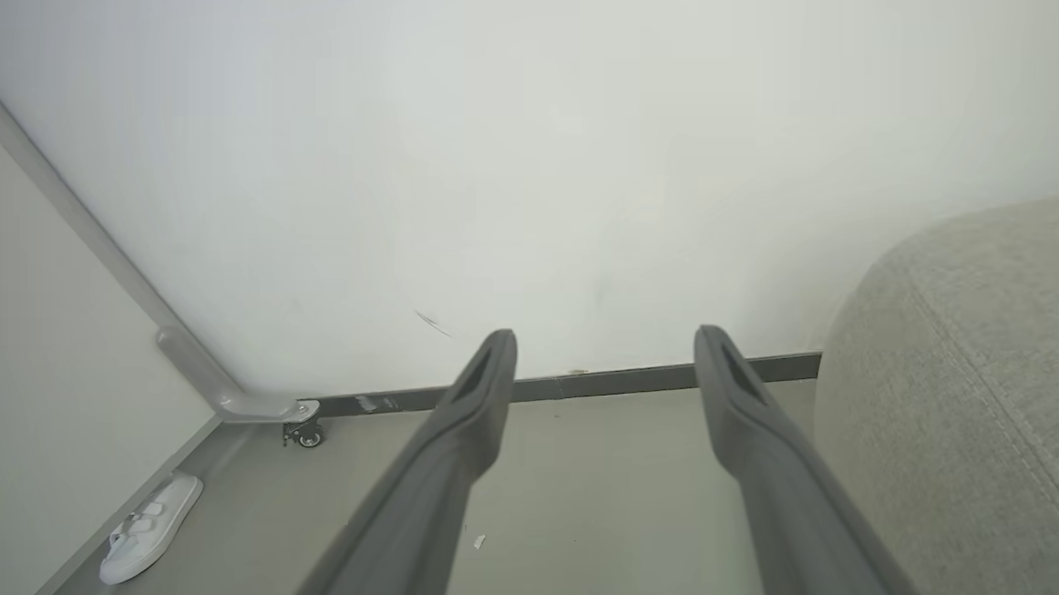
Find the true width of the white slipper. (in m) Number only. 0.071
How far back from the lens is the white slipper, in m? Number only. 0.652
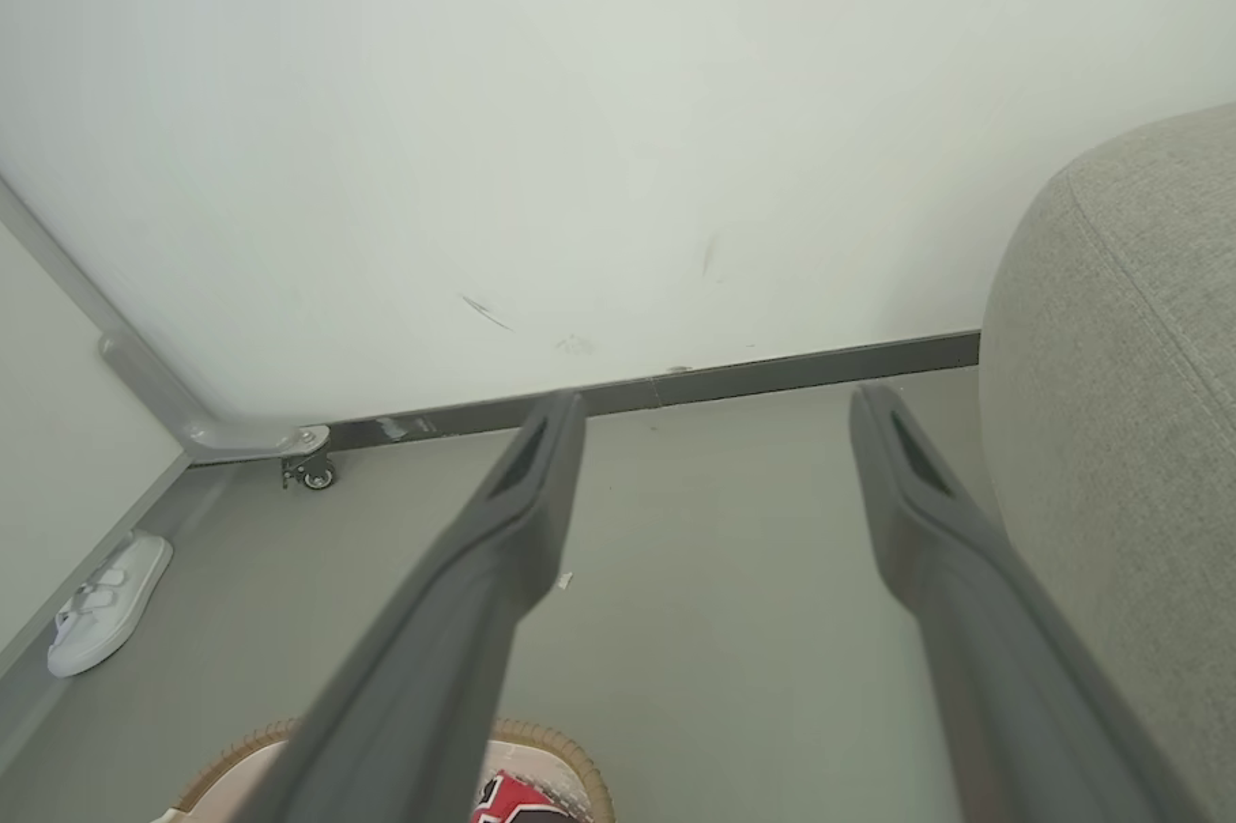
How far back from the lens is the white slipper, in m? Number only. 0.741
